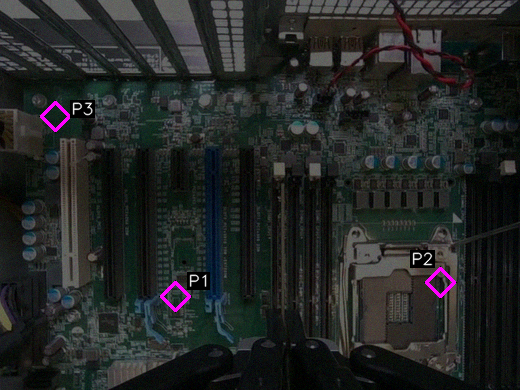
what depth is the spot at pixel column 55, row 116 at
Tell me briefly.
The spot at pixel column 55, row 116 sits about 19.4 cm away.

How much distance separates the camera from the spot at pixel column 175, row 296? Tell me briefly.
Roughly 19.9 cm.

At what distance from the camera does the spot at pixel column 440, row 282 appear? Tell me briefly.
I'd estimate 20.3 cm.

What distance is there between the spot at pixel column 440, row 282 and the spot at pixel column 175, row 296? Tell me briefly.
I'd say 16.8 cm.

